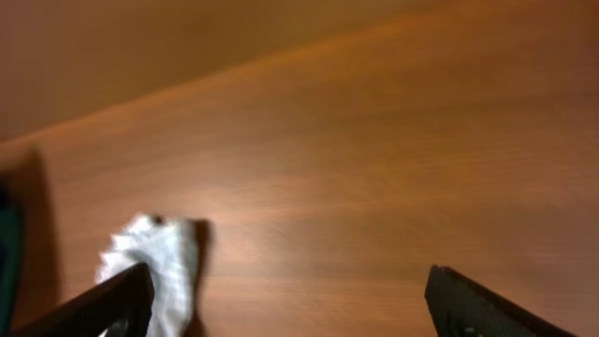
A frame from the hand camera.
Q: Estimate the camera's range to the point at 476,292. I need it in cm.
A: 7.2
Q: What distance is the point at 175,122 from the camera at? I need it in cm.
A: 36.6
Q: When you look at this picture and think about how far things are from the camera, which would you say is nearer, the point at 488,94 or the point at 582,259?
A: point at 582,259
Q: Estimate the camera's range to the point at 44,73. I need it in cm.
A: 34.0
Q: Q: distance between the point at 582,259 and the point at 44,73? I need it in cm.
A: 52.0
